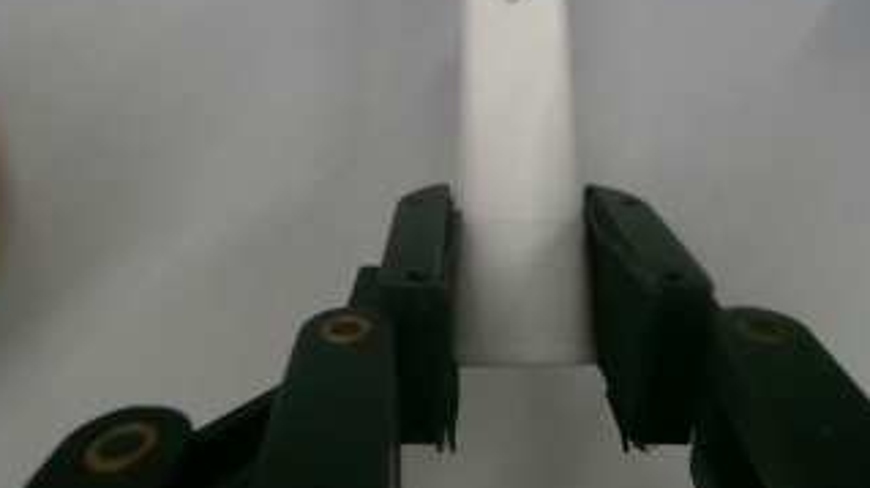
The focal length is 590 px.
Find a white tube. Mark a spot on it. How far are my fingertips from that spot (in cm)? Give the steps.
Where the fingertips would meet: pixel (506, 241), depth ≈ 11.4 cm
White tube: pixel (522, 295), depth ≈ 8.2 cm
Forward = object depth − fingertip depth = 8.2 − 11.4 = -3.2 cm
Right of the fingertips ≈ 0.0 cm
Down from the fingertips ≈ 0.6 cm
Distance = √(forward² + right² + down²) = √((-3.2)² + 0.0² + 0.6²) = 3.3 cm
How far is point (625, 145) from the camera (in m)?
0.147
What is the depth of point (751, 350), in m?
0.064
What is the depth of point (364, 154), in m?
0.143
